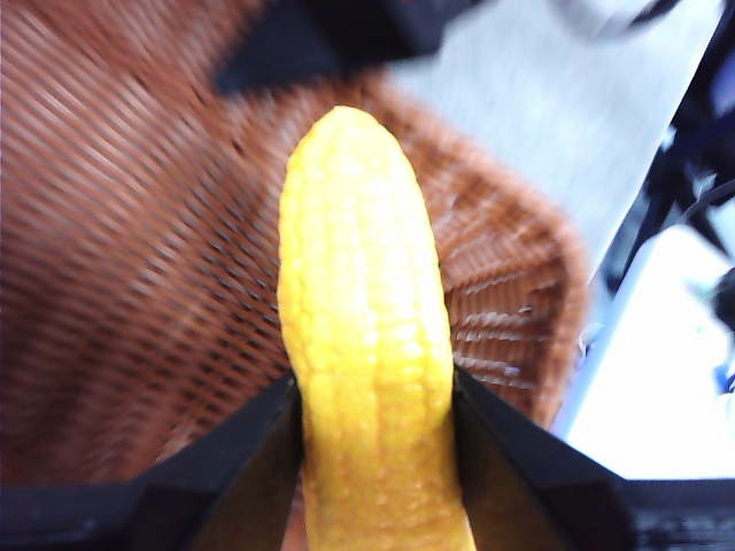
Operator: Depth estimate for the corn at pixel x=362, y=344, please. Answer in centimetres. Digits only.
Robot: 10.0
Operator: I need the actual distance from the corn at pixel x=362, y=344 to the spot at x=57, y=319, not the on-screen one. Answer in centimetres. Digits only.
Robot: 15.6
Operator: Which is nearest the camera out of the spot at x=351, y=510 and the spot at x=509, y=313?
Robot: spot at x=351, y=510
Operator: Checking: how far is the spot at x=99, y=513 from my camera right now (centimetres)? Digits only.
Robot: 6.7
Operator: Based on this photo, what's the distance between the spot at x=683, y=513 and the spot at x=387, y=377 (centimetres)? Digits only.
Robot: 5.1
